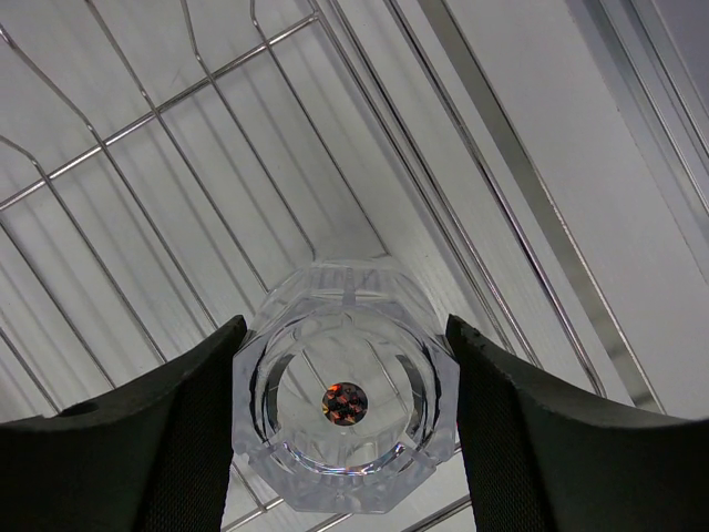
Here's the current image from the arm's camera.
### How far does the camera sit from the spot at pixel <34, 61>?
221 millimetres

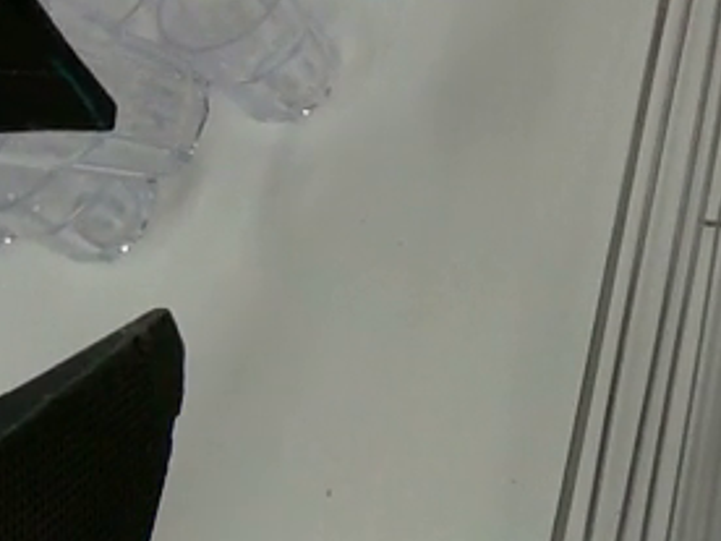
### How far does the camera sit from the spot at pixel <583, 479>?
471 millimetres

